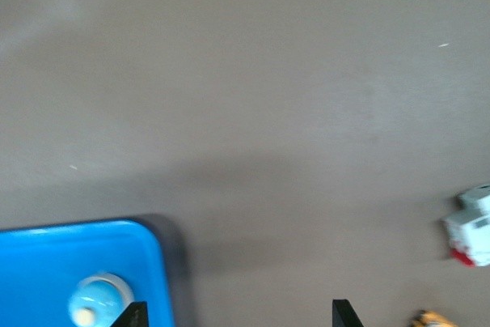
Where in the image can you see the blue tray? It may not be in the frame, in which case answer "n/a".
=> [48, 264]
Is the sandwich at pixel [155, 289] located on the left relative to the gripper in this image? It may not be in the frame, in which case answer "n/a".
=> n/a
